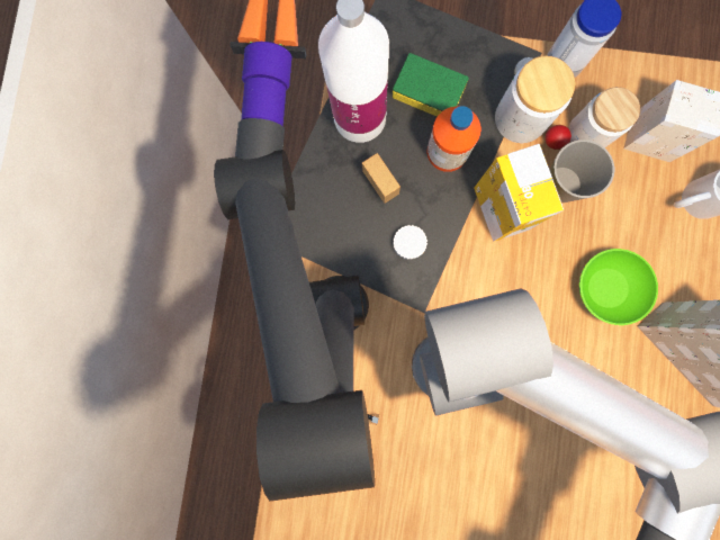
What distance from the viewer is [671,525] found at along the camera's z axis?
0.466 meters

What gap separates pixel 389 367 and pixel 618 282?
1.287 feet

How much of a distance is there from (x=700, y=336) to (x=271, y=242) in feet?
1.884

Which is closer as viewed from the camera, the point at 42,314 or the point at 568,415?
the point at 568,415

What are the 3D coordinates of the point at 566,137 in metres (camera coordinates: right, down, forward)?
(0.329, -0.211, 0.813)

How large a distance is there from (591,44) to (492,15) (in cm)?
88.1

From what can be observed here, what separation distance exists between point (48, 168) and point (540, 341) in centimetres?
65.8

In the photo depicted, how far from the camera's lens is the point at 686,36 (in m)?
1.483

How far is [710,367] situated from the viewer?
0.712 metres

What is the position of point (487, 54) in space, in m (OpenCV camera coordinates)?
(0.217, -0.366, 0.868)

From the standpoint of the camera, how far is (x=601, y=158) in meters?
0.769

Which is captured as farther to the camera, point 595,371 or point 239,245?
point 239,245

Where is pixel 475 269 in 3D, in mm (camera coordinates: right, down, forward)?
(189, -1, 837)

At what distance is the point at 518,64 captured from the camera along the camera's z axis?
83.6 centimetres

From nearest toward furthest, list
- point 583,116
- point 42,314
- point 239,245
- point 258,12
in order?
point 258,12
point 42,314
point 583,116
point 239,245

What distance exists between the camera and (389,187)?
2.630 feet

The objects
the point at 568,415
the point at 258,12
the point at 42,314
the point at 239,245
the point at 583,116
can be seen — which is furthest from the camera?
the point at 239,245

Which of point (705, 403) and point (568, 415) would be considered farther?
point (705, 403)

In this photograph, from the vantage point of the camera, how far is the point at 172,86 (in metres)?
1.010

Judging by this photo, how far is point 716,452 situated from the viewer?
1.510ft

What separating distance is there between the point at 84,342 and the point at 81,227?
191mm

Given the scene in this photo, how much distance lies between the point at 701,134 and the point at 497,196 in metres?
0.301

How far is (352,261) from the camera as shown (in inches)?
33.25
